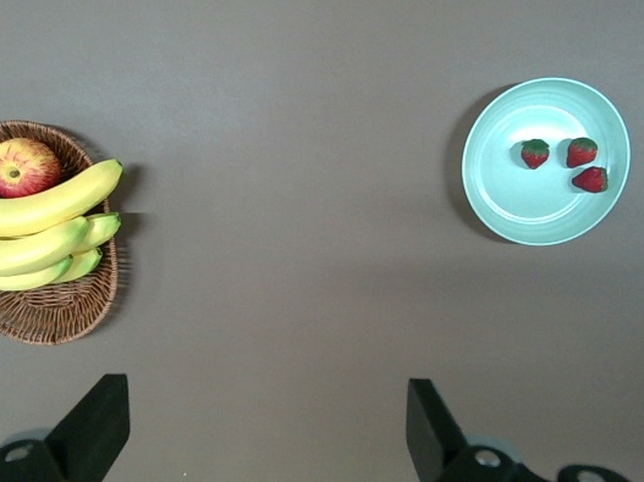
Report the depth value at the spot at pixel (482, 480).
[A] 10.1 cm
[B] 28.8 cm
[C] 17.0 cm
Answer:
[A]
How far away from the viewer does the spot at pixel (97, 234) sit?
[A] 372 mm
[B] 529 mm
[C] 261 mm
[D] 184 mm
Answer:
[B]
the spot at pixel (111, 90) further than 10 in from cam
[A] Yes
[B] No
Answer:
[A]
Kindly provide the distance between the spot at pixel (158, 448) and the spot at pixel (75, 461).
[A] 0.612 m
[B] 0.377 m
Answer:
[A]
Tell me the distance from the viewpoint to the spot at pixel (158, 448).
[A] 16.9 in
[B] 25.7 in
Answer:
[B]
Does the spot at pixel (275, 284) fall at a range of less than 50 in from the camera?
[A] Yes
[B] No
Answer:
[A]
